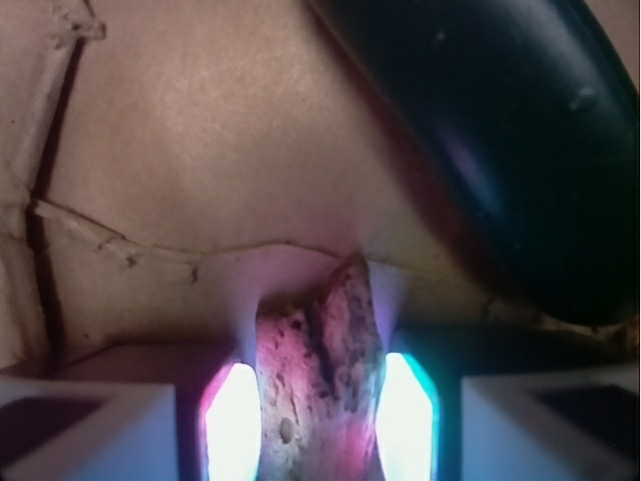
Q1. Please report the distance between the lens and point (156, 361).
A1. 5 centimetres

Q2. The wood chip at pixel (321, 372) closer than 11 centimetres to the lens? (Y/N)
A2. Y

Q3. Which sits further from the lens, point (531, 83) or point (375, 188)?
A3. point (375, 188)

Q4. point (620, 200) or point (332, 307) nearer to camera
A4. point (620, 200)

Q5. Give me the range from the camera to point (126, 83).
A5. 5 centimetres

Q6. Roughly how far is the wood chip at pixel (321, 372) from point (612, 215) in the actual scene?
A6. 5 centimetres

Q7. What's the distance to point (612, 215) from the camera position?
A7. 3 centimetres

